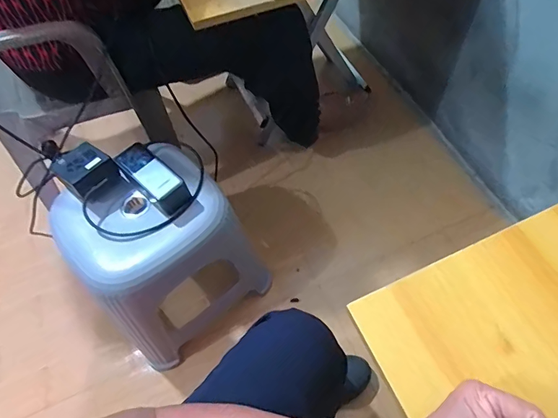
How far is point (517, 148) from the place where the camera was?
83.0 cm

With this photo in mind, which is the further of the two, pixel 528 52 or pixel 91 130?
pixel 91 130

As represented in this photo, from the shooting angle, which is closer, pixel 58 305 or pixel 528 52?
pixel 528 52

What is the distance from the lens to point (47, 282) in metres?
0.913

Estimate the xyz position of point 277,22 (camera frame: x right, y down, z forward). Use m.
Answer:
(-0.002, -0.353, 0.769)

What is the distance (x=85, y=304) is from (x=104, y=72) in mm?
479

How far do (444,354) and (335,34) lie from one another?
124.8 cm

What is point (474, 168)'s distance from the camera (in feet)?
3.270

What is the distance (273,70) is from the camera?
0.851 meters

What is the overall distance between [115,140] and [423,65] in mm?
912

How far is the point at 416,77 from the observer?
1.215 metres

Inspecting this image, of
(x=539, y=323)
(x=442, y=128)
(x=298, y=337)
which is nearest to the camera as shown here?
(x=539, y=323)

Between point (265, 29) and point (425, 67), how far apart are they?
2.029ft

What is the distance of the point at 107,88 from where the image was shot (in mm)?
775

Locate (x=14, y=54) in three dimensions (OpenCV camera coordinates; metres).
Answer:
(-0.437, -0.258, 0.711)

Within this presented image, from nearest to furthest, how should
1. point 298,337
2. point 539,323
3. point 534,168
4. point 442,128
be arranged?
point 539,323, point 298,337, point 534,168, point 442,128

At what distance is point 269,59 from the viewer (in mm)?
829

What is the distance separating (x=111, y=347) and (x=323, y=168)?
25.25 inches

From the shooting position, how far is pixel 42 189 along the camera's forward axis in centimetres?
75.9

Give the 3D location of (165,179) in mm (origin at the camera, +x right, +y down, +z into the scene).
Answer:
(-179, -48, 661)

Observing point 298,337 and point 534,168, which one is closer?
point 298,337

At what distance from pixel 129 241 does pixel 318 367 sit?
37.1cm

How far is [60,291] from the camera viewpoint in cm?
89.2
